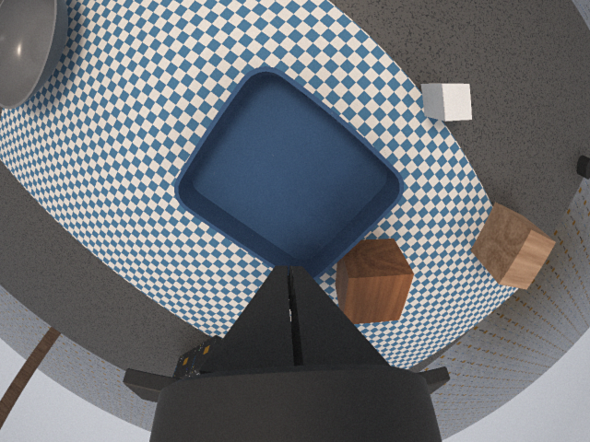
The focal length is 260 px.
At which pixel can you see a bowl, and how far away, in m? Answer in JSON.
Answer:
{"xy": [32, 53], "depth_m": 0.130}

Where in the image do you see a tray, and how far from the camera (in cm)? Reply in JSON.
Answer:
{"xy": [287, 176], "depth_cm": 20.6}

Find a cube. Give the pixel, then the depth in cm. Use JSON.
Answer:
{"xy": [373, 282], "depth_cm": 19.2}

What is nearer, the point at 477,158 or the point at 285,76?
the point at 285,76

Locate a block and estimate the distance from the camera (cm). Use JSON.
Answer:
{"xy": [447, 101], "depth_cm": 14.8}

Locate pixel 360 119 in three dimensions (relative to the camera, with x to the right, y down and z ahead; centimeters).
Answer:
(5.2, -7.8, 18.8)

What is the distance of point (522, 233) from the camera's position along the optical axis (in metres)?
0.176

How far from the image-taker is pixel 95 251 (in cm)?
24.6

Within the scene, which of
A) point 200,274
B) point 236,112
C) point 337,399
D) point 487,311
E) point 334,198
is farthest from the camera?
point 487,311

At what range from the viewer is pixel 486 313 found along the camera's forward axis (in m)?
0.297

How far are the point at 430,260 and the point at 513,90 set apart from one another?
19.5 cm

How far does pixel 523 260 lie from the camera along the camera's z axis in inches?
7.09

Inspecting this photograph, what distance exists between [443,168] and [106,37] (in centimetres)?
31.8

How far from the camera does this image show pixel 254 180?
0.681 ft

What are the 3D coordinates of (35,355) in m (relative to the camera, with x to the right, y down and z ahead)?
(-1.849, 1.002, 1.035)

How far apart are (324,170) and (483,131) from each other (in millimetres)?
158

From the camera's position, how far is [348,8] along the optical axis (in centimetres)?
14.9

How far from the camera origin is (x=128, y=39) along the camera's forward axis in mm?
148

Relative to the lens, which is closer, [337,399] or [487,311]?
[337,399]

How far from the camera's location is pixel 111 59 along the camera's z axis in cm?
15.5

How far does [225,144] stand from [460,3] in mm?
241
